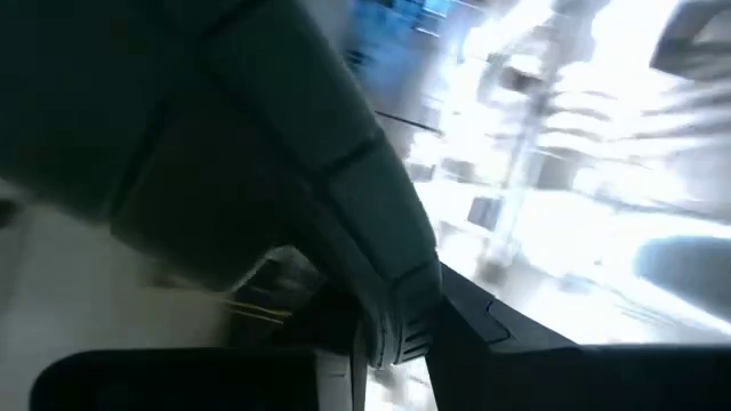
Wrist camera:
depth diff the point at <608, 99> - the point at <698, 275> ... 0.59 meters.
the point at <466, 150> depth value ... 3.34 meters.
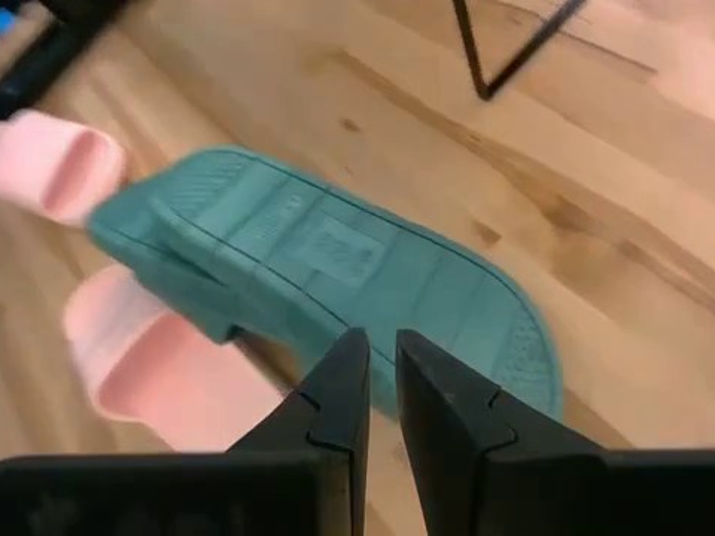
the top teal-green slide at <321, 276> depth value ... 0.25 meters.
